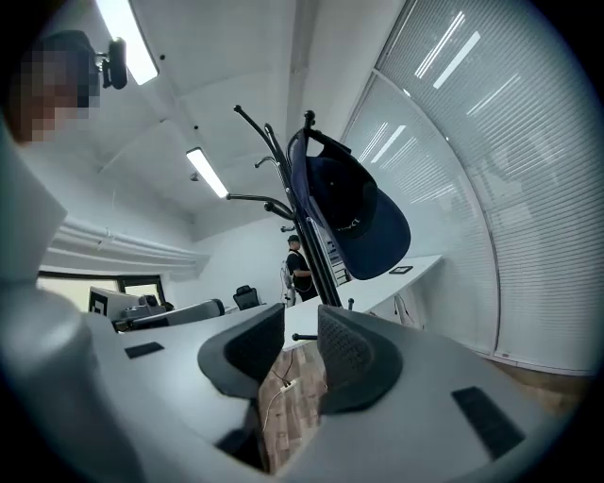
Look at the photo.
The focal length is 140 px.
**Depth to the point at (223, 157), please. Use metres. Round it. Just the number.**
2.15

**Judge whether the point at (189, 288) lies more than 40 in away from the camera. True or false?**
True.

